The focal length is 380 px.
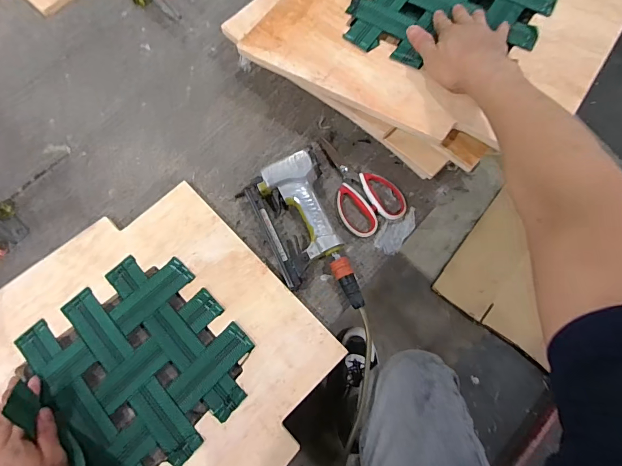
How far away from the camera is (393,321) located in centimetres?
102.7

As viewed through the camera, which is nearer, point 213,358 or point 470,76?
point 470,76

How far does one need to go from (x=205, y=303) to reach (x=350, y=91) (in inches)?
14.56

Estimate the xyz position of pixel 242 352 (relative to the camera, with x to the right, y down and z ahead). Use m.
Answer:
(-0.095, 0.166, 0.518)

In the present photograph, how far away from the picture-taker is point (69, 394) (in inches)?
19.88

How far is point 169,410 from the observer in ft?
1.636

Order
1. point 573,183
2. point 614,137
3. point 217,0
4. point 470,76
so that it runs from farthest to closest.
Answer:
point 614,137, point 217,0, point 470,76, point 573,183

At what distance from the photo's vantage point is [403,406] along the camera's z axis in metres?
0.500

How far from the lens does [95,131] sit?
0.663m

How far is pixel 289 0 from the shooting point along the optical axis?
0.607 meters

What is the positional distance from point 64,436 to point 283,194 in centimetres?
43.8

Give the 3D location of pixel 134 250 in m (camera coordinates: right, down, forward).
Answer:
(-0.270, 0.027, 0.569)

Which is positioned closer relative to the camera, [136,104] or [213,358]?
[213,358]

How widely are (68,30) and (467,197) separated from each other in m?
1.103

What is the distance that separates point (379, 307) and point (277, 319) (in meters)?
0.552

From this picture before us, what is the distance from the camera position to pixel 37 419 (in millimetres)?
472

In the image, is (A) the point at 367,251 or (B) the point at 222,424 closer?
(B) the point at 222,424

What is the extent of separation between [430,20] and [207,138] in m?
0.405

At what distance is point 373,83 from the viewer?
54.4 cm

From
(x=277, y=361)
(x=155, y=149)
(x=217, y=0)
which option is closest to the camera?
(x=277, y=361)

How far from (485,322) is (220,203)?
0.796 m

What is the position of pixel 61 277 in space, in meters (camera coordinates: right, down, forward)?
(-0.374, 0.068, 0.557)

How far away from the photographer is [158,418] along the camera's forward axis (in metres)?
0.496
